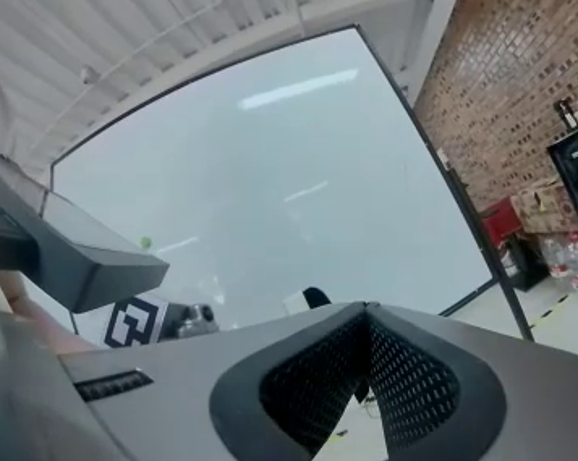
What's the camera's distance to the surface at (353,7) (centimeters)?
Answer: The depth is 158.6 centimeters.
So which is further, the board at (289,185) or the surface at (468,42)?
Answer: The surface at (468,42) is more distant.
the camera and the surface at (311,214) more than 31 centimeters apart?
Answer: yes
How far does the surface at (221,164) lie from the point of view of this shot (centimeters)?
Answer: I'd say 72.7 centimeters.
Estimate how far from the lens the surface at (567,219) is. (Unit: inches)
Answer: Close to 36.6 inches.
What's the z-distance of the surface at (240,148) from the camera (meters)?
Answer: I'd estimate 0.719 meters.
